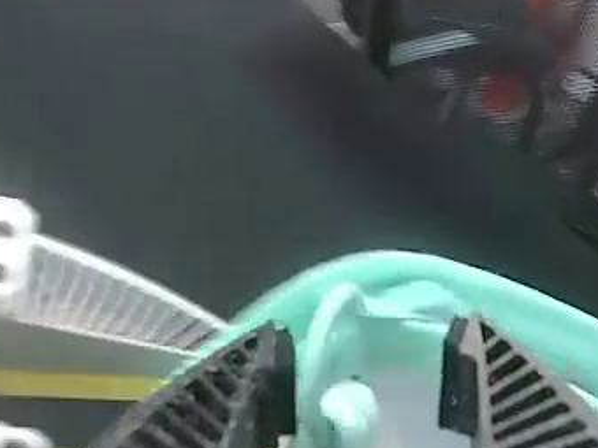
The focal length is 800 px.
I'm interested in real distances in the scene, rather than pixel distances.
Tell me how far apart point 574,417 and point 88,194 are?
411 mm

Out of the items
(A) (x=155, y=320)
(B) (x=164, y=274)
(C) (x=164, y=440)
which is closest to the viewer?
(C) (x=164, y=440)

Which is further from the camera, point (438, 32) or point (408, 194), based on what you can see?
point (438, 32)

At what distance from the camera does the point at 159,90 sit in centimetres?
57.0

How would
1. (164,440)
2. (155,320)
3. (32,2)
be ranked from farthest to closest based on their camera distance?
1. (32,2)
2. (155,320)
3. (164,440)

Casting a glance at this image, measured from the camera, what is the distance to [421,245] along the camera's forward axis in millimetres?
505

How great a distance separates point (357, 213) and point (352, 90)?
0.477 ft

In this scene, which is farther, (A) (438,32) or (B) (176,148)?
(A) (438,32)

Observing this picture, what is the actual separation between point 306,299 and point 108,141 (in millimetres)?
395

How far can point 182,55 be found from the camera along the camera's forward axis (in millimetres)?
608

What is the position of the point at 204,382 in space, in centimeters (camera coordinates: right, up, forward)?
(-1.3, -2.3, 11.7)

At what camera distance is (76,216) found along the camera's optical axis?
0.464 metres

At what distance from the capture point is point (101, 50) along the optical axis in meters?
0.590

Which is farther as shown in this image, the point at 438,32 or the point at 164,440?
the point at 438,32

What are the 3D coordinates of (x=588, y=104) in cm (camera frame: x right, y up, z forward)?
(25.4, 10.5, 68.6)

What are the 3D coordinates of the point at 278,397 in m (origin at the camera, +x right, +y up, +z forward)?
(-0.003, -0.027, 0.124)

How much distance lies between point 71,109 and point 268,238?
0.162 meters

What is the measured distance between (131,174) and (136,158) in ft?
0.052

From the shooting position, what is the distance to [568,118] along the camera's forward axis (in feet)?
2.324

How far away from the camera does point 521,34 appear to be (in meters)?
0.700

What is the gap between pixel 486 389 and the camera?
11.1cm

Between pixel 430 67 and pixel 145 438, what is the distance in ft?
2.401

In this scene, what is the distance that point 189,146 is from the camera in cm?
53.0
